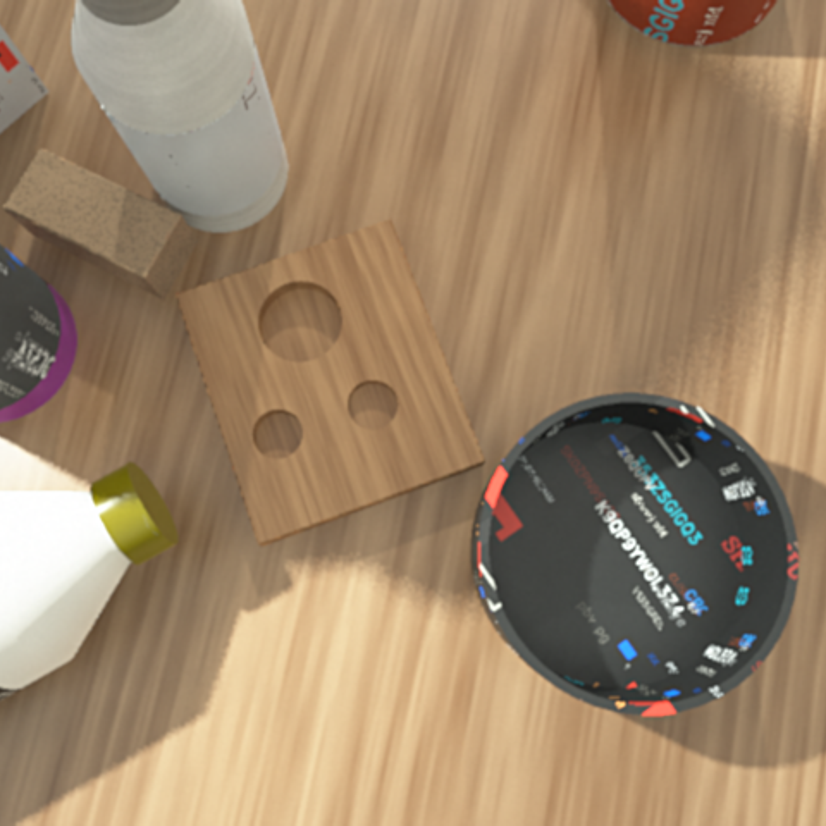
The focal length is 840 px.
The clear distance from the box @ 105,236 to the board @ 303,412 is 0.6 centimeters.
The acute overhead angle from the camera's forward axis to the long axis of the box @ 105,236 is 66 degrees.
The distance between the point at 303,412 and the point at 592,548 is 10.9 centimeters.
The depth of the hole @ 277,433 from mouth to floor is 0.8 centimeters.
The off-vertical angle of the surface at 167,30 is 27 degrees.
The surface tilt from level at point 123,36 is 63 degrees.
